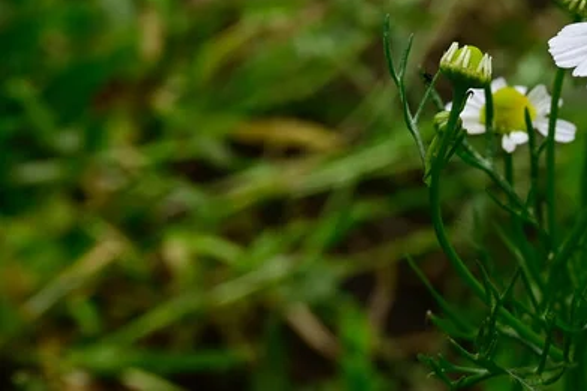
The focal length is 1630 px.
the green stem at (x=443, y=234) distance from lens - 203 mm
